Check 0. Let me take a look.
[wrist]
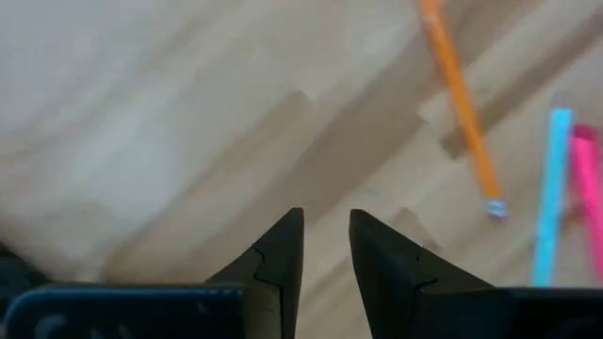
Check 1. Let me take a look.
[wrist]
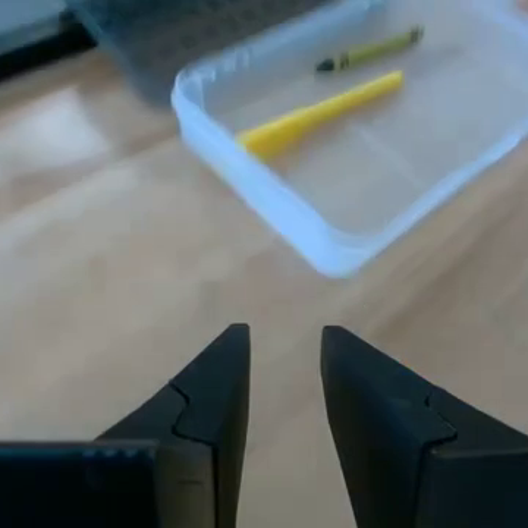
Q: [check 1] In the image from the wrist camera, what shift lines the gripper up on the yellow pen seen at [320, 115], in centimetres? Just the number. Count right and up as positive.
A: [+3.0, +4.5]
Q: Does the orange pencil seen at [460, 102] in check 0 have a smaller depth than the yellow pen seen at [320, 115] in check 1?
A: yes
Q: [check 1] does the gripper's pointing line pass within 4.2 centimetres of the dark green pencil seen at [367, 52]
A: no
